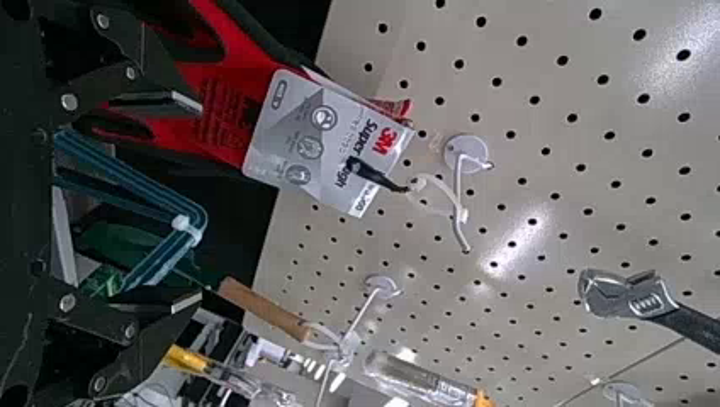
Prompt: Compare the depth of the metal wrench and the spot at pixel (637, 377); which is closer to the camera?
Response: metal wrench

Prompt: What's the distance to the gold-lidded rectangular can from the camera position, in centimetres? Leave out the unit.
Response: no gold-lidded rectangular can in view

